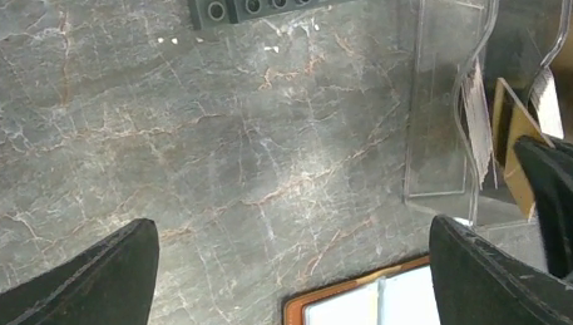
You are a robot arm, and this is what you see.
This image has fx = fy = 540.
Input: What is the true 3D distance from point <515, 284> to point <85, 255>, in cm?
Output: 8.3 centimetres
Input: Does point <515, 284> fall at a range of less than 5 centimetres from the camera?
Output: Nope
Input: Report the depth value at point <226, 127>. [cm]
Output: 29.6 centimetres
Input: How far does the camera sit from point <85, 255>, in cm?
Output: 11.2 centimetres
